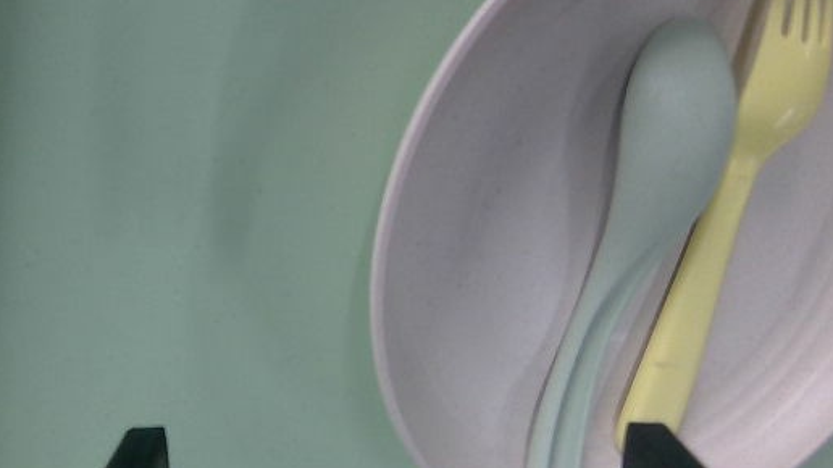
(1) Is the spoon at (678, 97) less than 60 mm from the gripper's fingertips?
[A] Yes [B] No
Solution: [B] No
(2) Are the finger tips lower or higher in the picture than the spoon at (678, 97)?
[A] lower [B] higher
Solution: [A] lower
